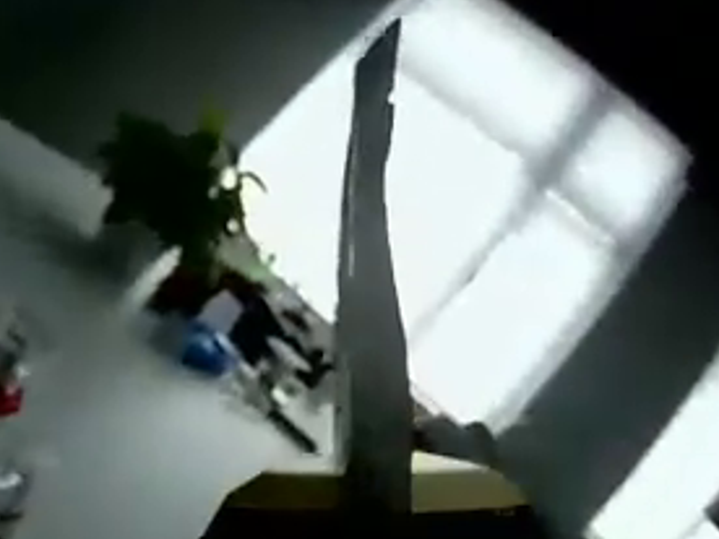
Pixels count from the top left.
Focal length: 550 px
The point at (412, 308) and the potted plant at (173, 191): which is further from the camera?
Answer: The point at (412, 308).
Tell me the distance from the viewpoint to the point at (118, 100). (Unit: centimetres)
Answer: ~243 cm.
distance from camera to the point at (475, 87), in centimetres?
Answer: ~243 cm.
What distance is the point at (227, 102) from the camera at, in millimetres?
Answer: ~2445 mm.
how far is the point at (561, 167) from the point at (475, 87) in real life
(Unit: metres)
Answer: ~0.55 m.
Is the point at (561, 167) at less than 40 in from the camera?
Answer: Nope.
